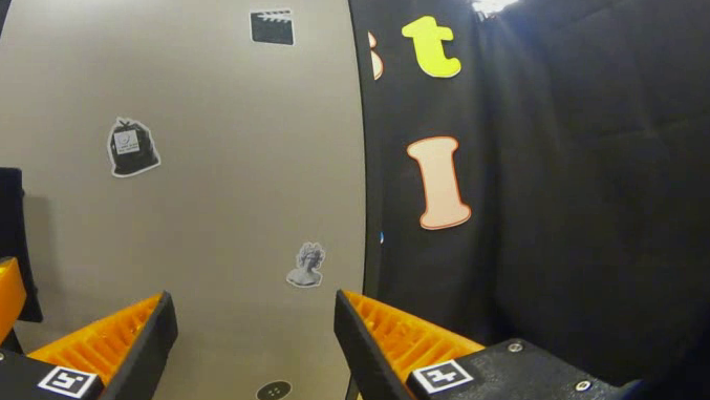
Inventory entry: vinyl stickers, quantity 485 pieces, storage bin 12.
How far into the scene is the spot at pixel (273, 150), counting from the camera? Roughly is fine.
26 cm
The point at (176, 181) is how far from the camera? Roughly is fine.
21 cm
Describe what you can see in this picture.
Your orange and black gripper fingers are open in front of a pale greyish surface with several stickers on it, beside dark fabric with letter cutouts including a yellow-green t and a peach I.
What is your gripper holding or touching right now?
Your gripper isn't holding anything that can be seen.
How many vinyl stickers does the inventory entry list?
485 pieces
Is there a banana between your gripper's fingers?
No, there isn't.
